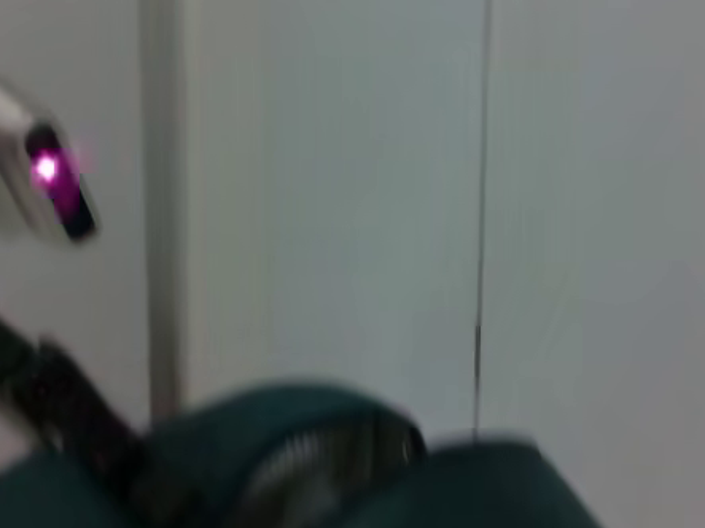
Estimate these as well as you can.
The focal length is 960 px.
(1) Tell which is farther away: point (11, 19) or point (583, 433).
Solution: point (11, 19)
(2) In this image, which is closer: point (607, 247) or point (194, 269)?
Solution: point (607, 247)
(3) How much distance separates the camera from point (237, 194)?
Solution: 1.076 m
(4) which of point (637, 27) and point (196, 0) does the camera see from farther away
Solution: point (196, 0)
